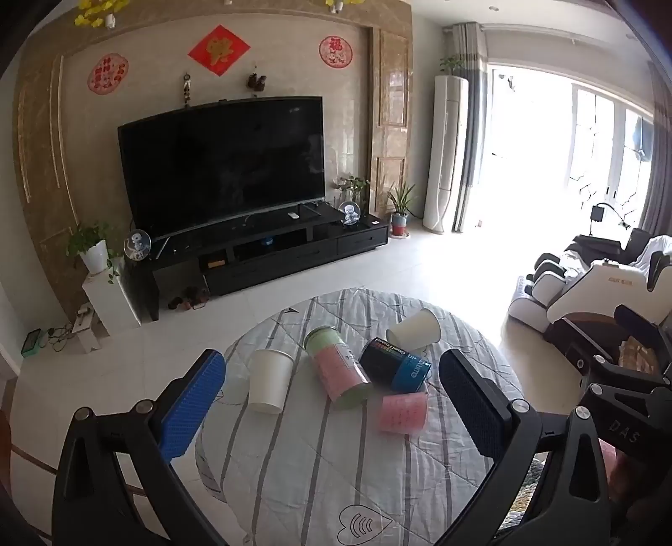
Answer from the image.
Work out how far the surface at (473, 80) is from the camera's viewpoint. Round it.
approx. 1.8 meters
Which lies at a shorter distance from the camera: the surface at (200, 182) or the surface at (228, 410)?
the surface at (228, 410)
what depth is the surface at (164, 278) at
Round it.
approx. 1.8 meters
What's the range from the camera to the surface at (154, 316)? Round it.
approx. 1.5 meters
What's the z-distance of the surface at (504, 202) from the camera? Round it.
approx. 3.0 meters
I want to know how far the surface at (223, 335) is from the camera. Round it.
approx. 1.4 meters
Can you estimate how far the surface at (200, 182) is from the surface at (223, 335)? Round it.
approx. 1.0 meters
